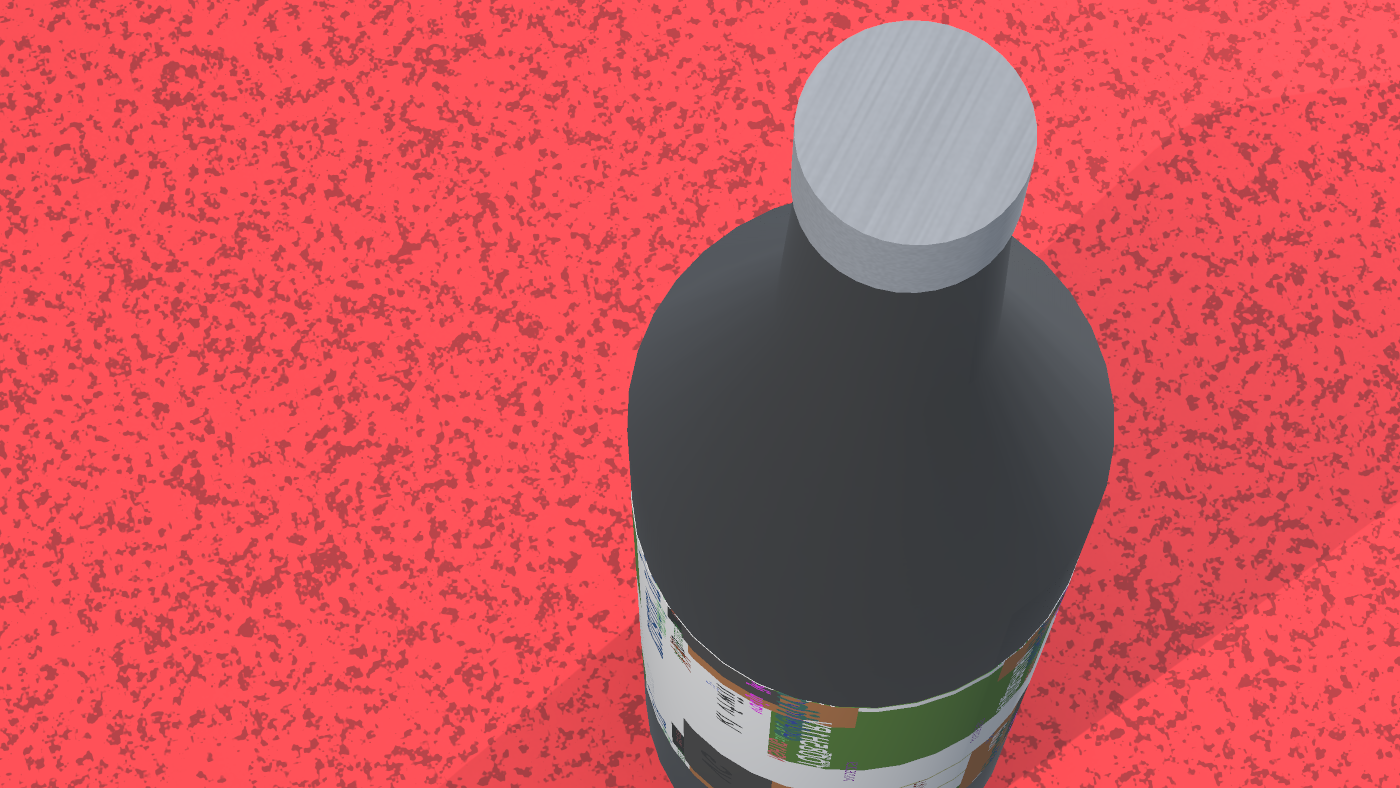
The nearer to the camera, of the bottle seen at <866, 443> and pixel <711, 750>, is the bottle seen at <866, 443>.
The photo places pixel <930, 622> at a depth of 0.507 metres.
The z-distance from the camera to pixel <927, 188> is 0.412 metres.
The photo places pixel <738, 742> at a depth of 0.596 metres.
The depth at pixel <401, 615> is 0.705 metres.
The camera is separated from pixel <941, 725> by 0.570 metres.
The camera sees pixel <42, 472> at a depth of 0.715 metres.
